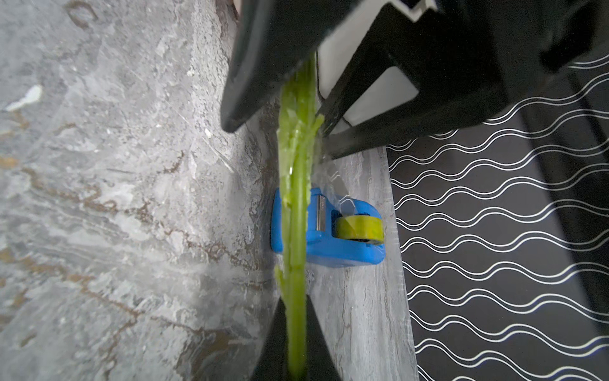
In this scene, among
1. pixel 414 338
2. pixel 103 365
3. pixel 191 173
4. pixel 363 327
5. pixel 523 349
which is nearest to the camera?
pixel 103 365

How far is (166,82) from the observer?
5.14 inches

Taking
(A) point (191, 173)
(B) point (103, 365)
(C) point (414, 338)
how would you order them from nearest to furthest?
1. (B) point (103, 365)
2. (A) point (191, 173)
3. (C) point (414, 338)

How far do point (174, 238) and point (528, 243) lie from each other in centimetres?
48.7

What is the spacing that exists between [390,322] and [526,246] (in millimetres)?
247

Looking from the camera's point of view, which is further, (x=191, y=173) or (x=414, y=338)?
(x=414, y=338)

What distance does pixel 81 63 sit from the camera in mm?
102

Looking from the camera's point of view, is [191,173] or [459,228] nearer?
[191,173]

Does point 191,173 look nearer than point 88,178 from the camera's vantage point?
No

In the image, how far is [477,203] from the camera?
37.8 centimetres

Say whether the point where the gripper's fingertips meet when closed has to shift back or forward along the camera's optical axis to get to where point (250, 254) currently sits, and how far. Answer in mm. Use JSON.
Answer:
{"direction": "forward", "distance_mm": 58}

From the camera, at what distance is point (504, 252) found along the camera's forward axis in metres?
0.347

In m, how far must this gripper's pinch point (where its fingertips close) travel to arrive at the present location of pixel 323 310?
0.123

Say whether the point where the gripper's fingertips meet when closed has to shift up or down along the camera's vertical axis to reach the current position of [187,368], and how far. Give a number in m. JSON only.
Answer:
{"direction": "down", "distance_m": 0.038}

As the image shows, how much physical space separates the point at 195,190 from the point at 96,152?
4.8cm

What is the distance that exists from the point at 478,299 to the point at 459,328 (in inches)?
2.22

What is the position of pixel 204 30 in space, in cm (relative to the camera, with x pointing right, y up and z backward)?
(-6.8, 10.8, -15.8)

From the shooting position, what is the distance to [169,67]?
0.134m

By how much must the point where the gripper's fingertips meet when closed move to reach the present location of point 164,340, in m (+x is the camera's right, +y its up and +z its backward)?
(-0.066, -0.021, -0.011)

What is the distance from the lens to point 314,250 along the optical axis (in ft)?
0.541

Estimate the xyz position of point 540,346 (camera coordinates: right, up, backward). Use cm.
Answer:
(35.8, -21.6, -31.1)

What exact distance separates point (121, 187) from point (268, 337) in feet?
0.319

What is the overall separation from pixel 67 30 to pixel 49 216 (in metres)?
0.082

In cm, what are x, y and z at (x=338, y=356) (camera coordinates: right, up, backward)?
(4.2, -15.2, -20.5)

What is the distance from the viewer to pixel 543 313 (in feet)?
1.029

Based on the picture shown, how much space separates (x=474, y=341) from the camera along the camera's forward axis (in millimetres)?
351

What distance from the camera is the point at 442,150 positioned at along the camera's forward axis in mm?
423
